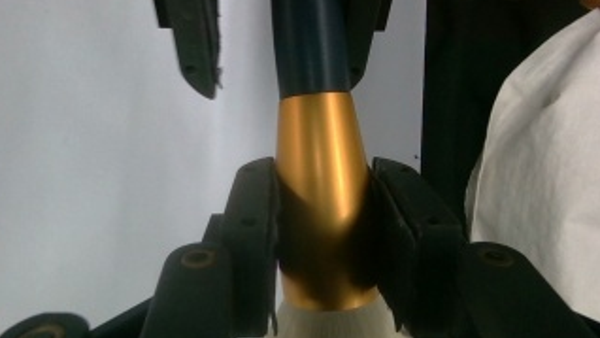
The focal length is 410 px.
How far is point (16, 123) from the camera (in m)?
0.17
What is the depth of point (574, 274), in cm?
21.9
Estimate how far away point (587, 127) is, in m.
0.23
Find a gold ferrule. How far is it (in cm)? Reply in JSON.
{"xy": [321, 165], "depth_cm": 7.8}
